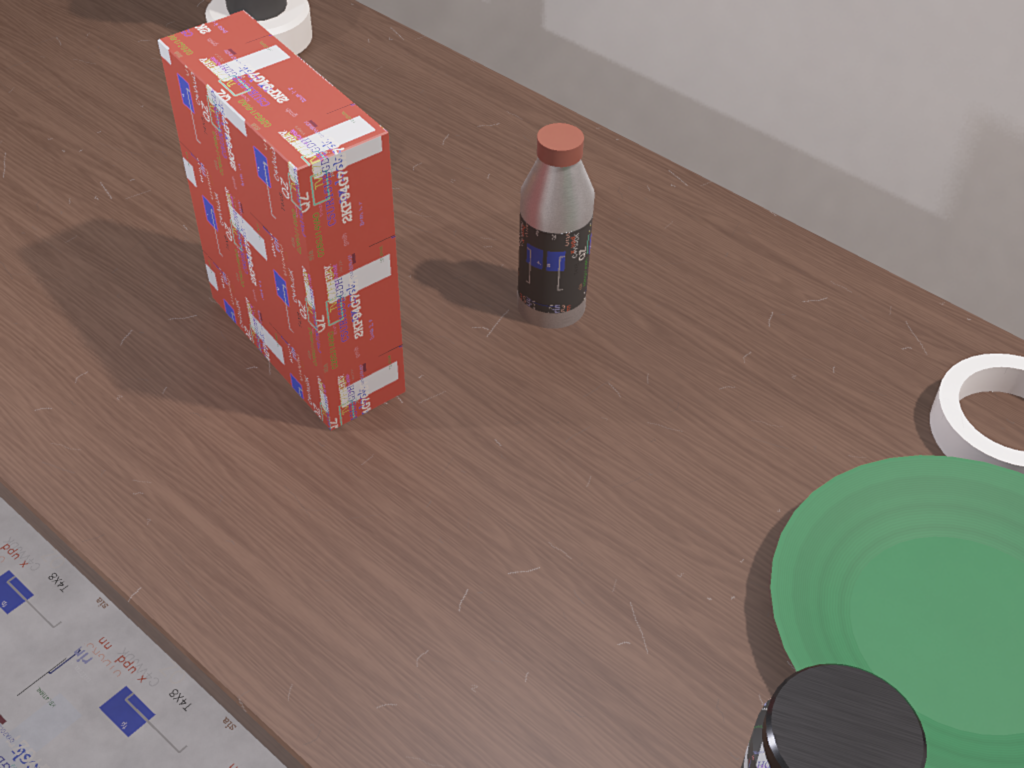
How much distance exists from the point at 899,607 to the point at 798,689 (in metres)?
0.197

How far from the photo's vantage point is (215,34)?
0.751m

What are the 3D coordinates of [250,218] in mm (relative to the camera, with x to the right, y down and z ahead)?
(-160, -101, 755)

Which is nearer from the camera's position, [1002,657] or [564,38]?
[1002,657]

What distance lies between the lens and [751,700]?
68.2 centimetres

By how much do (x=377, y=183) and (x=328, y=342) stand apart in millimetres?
110

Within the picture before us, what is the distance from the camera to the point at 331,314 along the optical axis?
0.745 metres

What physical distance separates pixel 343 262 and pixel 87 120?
0.444 metres

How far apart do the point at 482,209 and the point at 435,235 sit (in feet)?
0.159

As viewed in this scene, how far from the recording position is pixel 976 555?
0.748 meters

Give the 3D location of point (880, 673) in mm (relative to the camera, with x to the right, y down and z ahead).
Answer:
(206, 162, 691)

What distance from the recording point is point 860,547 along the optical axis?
2.449 ft

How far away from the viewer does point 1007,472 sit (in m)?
0.769

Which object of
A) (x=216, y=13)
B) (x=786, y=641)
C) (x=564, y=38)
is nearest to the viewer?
(x=786, y=641)

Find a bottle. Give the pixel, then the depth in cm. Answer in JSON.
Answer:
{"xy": [555, 230], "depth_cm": 81.8}

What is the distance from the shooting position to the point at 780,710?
1.783 feet

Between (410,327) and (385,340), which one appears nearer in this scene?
(385,340)

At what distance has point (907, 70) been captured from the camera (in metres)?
1.140
